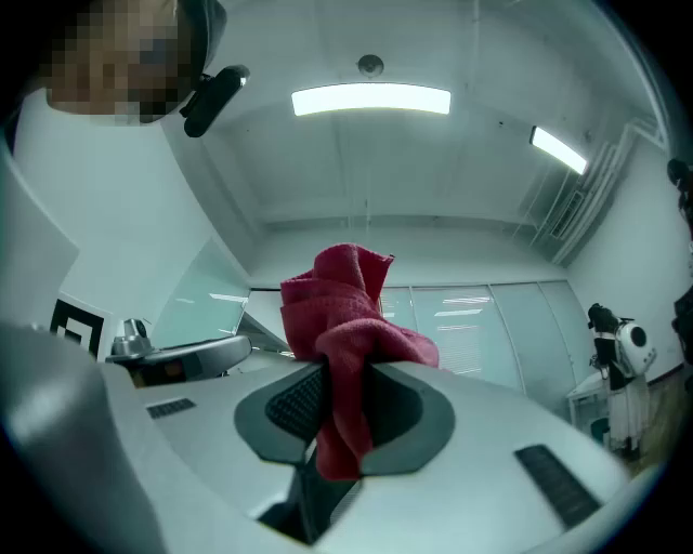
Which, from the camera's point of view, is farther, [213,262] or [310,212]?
[310,212]

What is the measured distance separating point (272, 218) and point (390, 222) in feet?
5.145

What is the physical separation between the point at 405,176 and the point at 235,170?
6.453ft

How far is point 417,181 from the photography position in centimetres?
160.7

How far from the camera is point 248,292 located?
1700mm

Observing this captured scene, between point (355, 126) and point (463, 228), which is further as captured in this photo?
point (463, 228)

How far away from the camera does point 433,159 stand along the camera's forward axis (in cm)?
139.0

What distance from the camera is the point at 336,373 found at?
0.287 feet

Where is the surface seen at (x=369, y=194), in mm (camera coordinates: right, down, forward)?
(253, -980, 1785)

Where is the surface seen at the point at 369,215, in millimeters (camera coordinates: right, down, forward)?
(278, -797, 2017)

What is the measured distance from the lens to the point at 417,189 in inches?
66.50

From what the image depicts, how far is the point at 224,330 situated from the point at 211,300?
33.0cm

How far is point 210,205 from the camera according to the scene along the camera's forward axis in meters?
1.422

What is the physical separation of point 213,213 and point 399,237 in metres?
2.266

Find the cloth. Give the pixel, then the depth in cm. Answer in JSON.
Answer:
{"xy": [345, 310], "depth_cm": 10.2}

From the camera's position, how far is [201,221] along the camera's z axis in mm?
1146

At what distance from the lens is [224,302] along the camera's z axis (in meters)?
1.374
